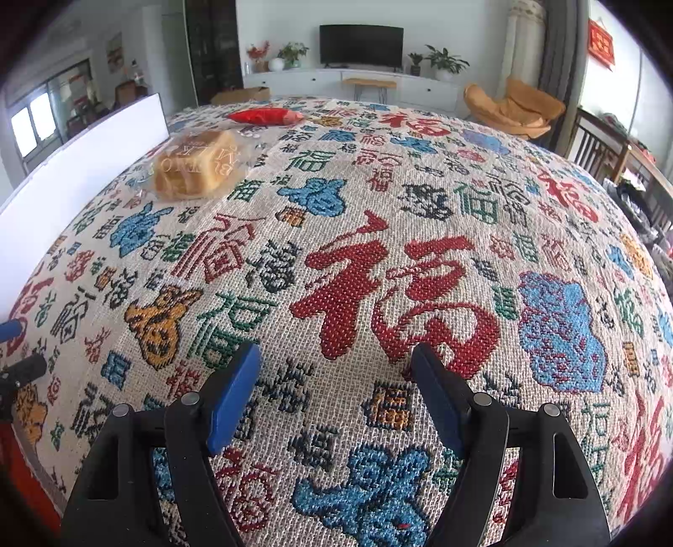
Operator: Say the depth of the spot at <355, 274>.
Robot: about 15.2 centimetres
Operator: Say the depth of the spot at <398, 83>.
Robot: about 194.4 centimetres
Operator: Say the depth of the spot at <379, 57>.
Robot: about 190.0 centimetres
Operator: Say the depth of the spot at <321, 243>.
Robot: about 16.9 centimetres
